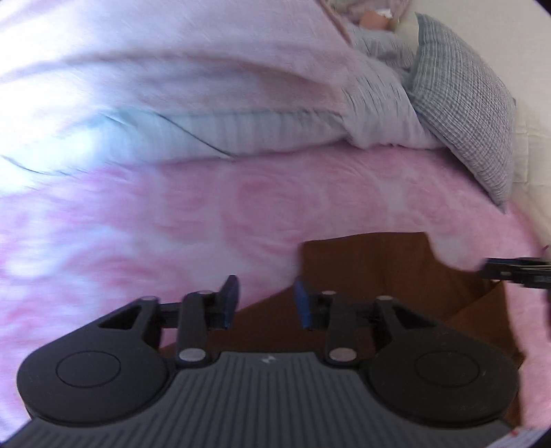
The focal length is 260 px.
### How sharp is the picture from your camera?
Rather soft and slightly blurry.

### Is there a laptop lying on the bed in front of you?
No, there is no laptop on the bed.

### How far off is the pale pink cover at pixel <172, 51> from the grey checked pillow at pixel <464, 114>?
Around 52.7cm.

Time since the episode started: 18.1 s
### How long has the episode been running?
18.1 seconds

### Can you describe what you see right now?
A brown garment lies on a pink patterned bed cover, with folded pale bedding and a grey pillow behind it and black gripper fingers in the foreground.

